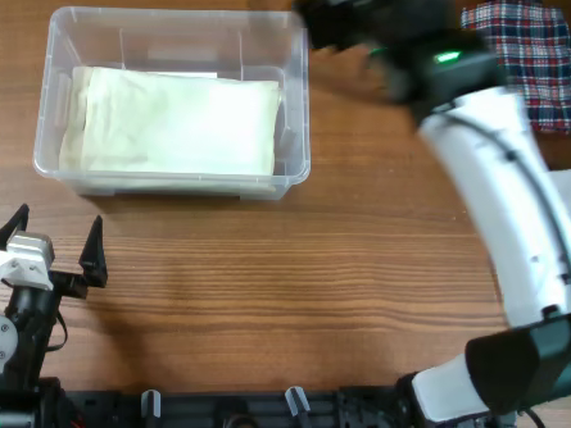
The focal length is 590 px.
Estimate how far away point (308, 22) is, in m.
0.637
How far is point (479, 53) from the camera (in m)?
0.469
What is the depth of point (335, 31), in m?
0.627
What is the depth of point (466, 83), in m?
0.460
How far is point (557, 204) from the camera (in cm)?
43.0
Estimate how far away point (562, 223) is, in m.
0.425
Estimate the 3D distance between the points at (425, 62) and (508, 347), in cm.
22.6
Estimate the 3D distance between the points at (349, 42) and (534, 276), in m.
0.326
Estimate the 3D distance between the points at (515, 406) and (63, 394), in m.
0.495
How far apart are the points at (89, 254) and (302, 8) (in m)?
0.368
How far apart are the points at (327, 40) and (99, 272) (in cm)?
37.8
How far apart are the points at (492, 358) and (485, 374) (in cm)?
2.5
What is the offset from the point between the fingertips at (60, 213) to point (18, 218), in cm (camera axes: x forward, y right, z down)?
-1.2, -5.0, 0.6
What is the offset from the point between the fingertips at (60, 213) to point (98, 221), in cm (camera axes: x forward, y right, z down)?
-1.5, 5.0, 0.9
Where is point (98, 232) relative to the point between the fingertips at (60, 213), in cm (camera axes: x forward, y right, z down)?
-1.7, 5.1, 2.3
